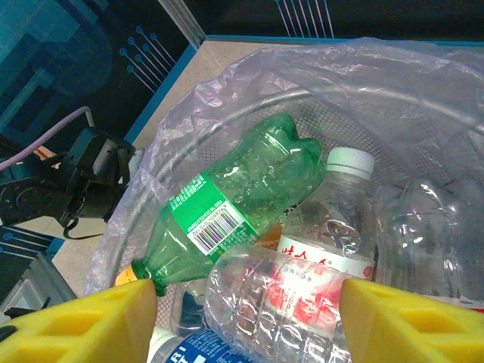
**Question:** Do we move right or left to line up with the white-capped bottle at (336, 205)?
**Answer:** Right.

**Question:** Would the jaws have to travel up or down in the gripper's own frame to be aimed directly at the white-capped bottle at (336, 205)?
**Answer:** Down.

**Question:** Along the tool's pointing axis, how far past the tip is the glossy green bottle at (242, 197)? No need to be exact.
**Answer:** 4 inches.

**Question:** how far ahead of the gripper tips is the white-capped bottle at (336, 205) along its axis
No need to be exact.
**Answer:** 4 inches.

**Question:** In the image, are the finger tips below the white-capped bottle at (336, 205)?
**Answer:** Yes.

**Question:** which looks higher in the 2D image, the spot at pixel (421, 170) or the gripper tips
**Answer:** The spot at pixel (421, 170).

